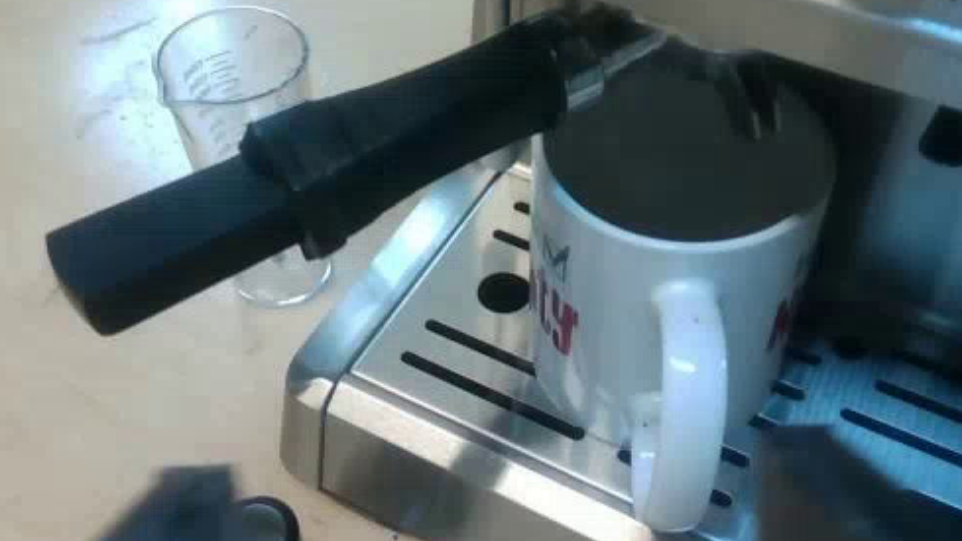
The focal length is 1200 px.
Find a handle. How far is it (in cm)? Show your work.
Location: (679, 425)
Edges: (666, 529), (697, 281)
Apparent span = √((697 − 666)² + (529 − 281)²) = 250 px
Physical span ≈ 6.6 cm
Depth = focal length × physical span ÷ apparent span = 1200 × 6.6 ÷ 250 = 31.7 cm
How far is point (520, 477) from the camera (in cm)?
36.4
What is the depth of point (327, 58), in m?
0.581
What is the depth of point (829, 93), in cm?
33.3
